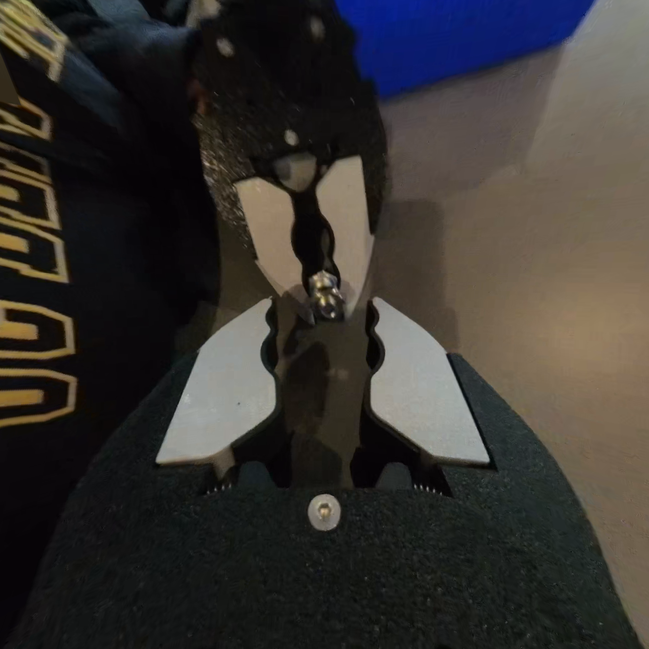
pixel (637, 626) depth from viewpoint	126 millimetres
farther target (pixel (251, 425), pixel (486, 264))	pixel (486, 264)
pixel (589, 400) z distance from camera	156 millimetres
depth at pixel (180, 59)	160 millimetres
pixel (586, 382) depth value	159 millimetres
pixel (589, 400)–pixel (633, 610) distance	95 millimetres
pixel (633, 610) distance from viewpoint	127 millimetres
